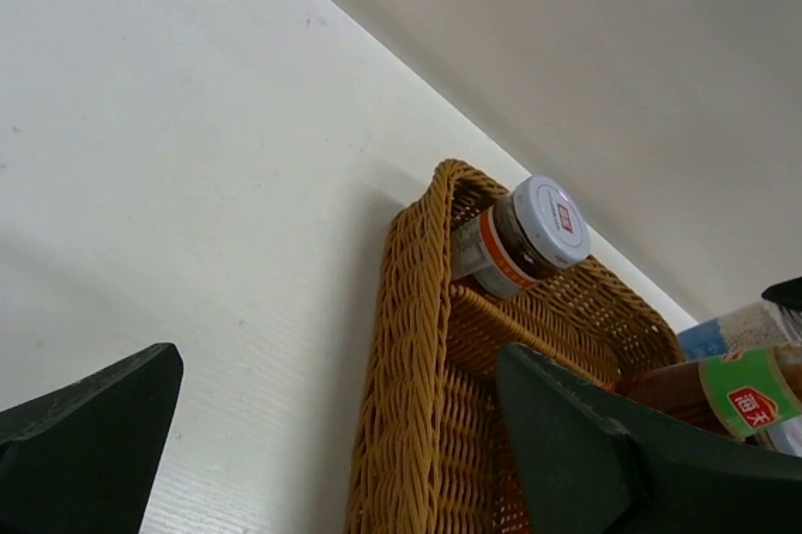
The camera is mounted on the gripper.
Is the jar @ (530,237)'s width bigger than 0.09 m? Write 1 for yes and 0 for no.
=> 0
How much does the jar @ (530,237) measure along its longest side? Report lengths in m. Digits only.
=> 0.08
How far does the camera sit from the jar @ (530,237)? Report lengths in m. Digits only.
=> 0.32
